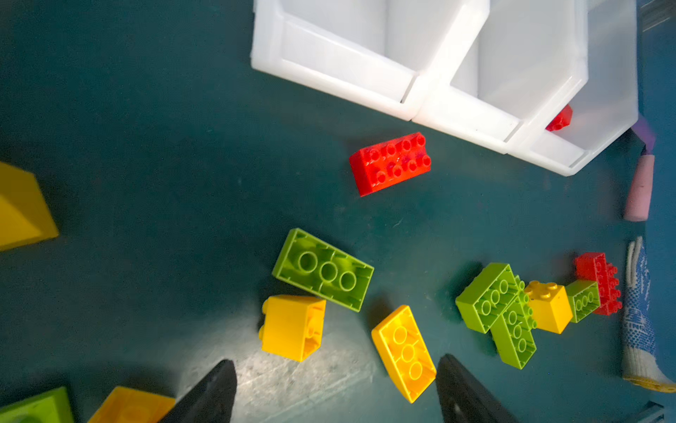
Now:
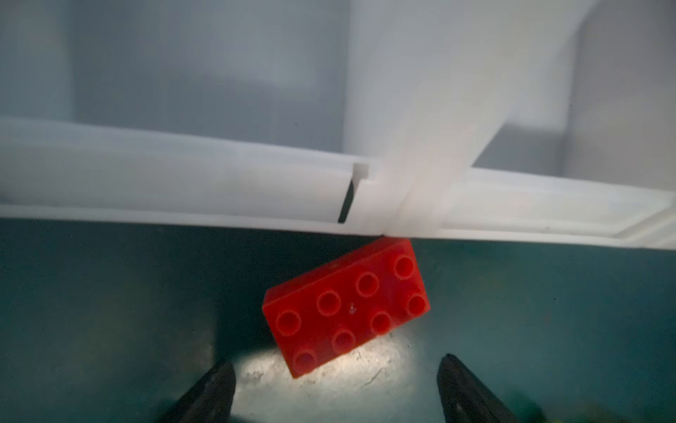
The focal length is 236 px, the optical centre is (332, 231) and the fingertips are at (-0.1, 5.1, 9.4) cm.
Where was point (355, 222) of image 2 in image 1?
[406, 106]
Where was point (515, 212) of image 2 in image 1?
[465, 115]
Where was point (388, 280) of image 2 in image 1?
[415, 147]
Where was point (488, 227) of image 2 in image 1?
[454, 123]
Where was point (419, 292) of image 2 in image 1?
[427, 154]
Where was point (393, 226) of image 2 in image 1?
[417, 115]
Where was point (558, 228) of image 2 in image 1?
[481, 130]
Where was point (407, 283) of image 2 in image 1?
[422, 149]
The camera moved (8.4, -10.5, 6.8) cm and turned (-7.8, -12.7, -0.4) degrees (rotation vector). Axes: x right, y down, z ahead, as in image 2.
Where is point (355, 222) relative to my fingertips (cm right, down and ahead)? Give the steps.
In image 1: (406, 106)
Lens distortion: small, but non-square pixels can throw off triangulation
Depth ≈ 7.7 cm
Right of the camera = (x - centre x) · depth / focal length = (355 - 332) · 7.7 / 236 = 0.8 cm
Down from the camera = (y - centre y) · depth / focal length = (222 - 231) · 7.7 / 236 = -0.3 cm
Offset = (right, down, depth) - fingertips = (0.8, -0.3, 7.7) - (-0.1, 5.1, 9.4) = (0.9, -5.4, -1.7) cm
Is that point where the fingertips would close? no
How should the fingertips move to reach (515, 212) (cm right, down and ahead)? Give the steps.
In image 1: (465, 115)
Lens distortion: small, but non-square pixels can throw off triangulation
Depth ≈ 8.2 cm
Right of the camera = (x - centre x) · depth / focal length = (515 - 332) · 8.2 / 236 = 6.4 cm
Down from the camera = (y - centre y) · depth / focal length = (212 - 231) · 8.2 / 236 = -0.7 cm
Offset = (right, down, depth) - fingertips = (6.4, -0.7, 8.2) - (-0.1, 5.1, 9.4) = (6.5, -5.8, -1.2) cm
Is that point where the fingertips would close? no
